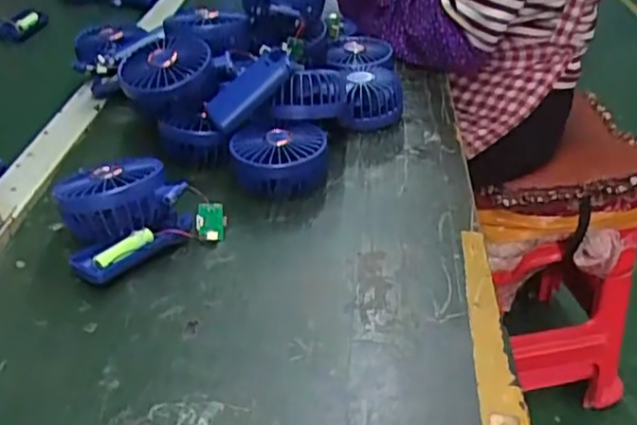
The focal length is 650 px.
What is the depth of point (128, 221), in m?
0.495
